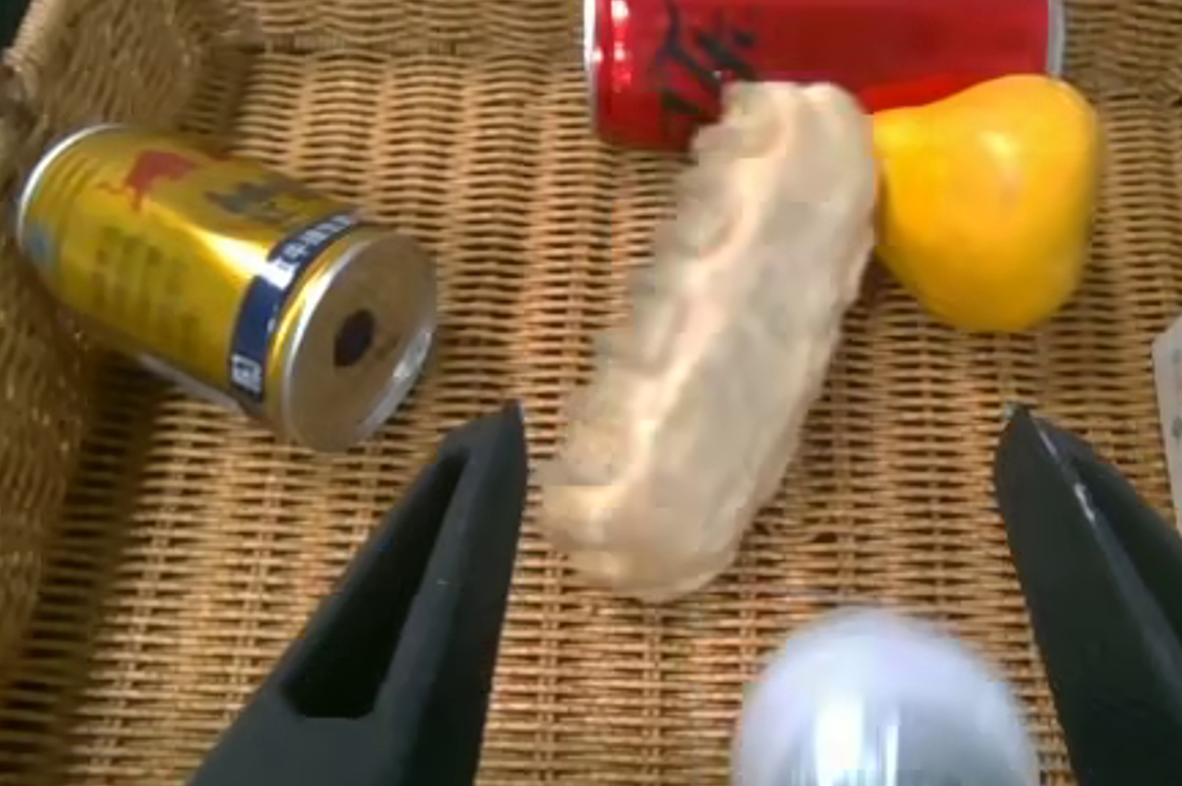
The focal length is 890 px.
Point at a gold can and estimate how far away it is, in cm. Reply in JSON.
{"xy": [236, 279], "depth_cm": 21.9}
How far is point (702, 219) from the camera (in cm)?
25.3
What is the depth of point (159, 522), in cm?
26.4
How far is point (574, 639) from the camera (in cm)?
25.4
